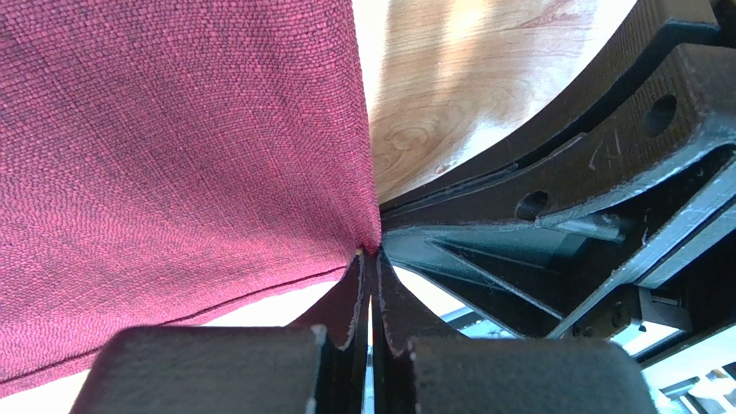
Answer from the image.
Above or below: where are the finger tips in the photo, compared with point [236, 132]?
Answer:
below
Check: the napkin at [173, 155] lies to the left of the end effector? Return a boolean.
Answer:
true
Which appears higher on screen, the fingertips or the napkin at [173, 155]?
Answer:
the napkin at [173, 155]
